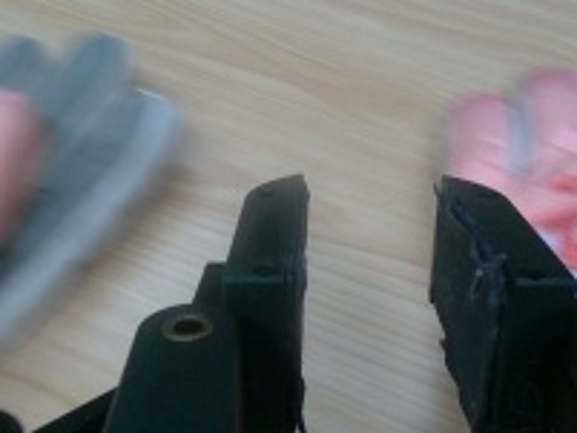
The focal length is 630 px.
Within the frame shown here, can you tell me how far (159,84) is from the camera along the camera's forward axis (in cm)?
25.9

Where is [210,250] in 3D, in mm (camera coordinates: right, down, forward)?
(-27, 12, 217)

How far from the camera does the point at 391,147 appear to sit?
0.802 feet

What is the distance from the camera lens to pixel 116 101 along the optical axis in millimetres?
220

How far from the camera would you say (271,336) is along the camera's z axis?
0.08 meters

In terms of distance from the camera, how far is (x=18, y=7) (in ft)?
0.93

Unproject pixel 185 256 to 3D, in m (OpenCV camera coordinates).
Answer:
(-0.035, 0.014, 0.216)

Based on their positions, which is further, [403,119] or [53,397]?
[403,119]

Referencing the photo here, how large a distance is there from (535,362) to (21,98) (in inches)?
6.39

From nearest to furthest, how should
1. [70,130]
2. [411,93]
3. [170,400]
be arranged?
[170,400], [70,130], [411,93]

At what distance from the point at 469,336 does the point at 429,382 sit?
117mm

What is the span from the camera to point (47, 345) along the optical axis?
7.79 inches

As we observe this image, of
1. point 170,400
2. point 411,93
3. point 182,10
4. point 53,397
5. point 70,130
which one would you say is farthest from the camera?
point 182,10

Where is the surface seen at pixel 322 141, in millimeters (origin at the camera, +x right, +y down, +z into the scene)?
(14, -29, 245)

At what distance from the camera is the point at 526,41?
28.0 cm

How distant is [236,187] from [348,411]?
0.295 ft

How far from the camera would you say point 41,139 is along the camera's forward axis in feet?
0.63

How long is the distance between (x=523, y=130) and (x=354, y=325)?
0.09m

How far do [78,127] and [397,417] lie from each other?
14.1 cm

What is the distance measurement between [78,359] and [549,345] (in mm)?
157

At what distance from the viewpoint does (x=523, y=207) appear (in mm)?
185

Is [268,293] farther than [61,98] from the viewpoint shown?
No

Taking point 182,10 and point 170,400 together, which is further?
point 182,10
